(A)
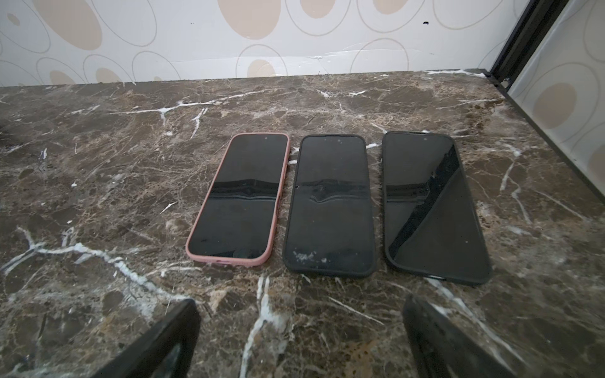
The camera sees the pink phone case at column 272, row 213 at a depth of 7.5 inches.
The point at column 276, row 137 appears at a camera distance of 9.9 inches.
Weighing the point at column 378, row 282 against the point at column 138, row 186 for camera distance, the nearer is the point at column 378, row 282.
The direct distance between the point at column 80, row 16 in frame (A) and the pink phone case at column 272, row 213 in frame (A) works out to 20.2 inches.
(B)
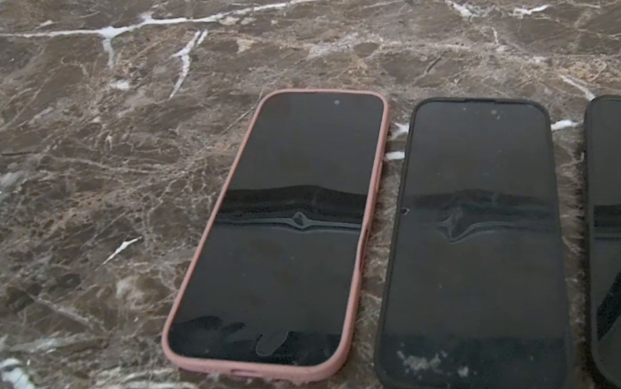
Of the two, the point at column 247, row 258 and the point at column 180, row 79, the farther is the point at column 180, row 79.
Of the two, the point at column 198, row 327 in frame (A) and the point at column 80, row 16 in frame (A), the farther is the point at column 80, row 16 in frame (A).
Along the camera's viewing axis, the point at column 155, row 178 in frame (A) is 9.6 inches out.
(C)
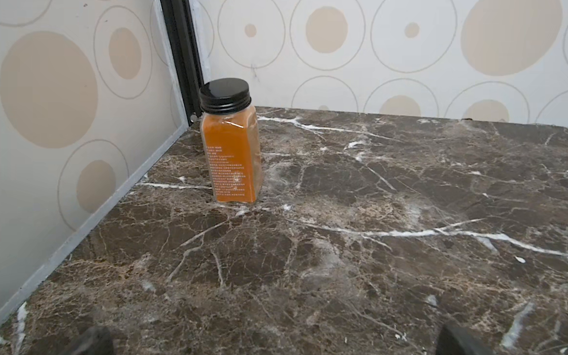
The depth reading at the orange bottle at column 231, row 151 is 11.0 inches.
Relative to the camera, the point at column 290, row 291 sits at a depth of 9.5 inches.
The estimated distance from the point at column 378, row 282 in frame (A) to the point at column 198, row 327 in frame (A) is 4.8 inches.
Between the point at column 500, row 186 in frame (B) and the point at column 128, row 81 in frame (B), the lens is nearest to the point at column 500, row 186 in frame (B).
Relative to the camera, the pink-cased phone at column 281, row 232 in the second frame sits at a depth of 8.1 inches.
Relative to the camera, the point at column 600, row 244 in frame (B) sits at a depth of 6.6 inches.
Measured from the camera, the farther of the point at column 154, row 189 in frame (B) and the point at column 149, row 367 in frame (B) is the point at column 154, row 189 in frame (B).
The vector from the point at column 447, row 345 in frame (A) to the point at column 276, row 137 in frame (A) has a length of 8.9 inches.
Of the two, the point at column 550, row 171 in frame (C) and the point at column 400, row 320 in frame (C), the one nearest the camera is the point at column 400, row 320 in frame (C).
